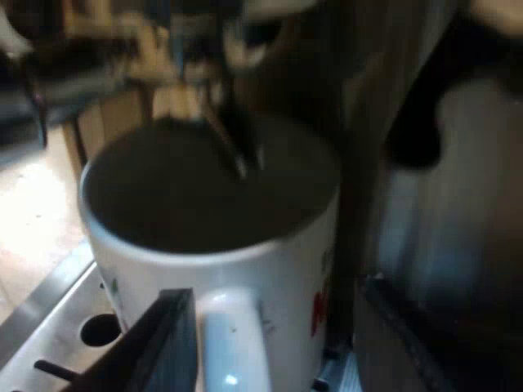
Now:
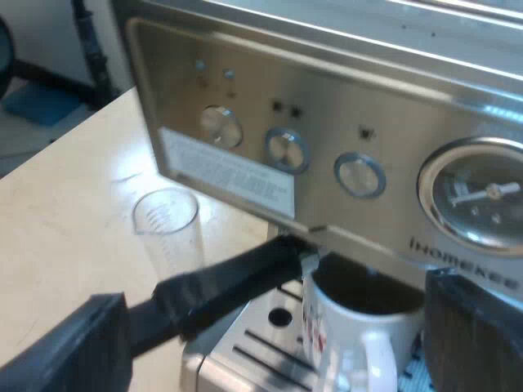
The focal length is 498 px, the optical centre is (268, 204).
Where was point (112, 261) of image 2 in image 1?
out of view
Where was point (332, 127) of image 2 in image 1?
out of view
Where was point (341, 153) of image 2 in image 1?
out of view
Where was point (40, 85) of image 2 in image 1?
out of view
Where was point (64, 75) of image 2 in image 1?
out of view
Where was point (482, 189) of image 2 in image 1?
out of view
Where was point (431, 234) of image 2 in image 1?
out of view
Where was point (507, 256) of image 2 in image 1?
out of view
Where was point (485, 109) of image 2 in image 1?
out of view
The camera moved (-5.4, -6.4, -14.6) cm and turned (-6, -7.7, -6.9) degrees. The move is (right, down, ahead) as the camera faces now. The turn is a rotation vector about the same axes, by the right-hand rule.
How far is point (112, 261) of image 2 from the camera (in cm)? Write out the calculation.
Match in image 1: out of view, so can't triangulate
Estimated depth ≈ 50.5 cm
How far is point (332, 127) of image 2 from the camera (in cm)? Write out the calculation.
Match in image 1: out of view, so can't triangulate
Estimated depth ≈ 17.5 cm
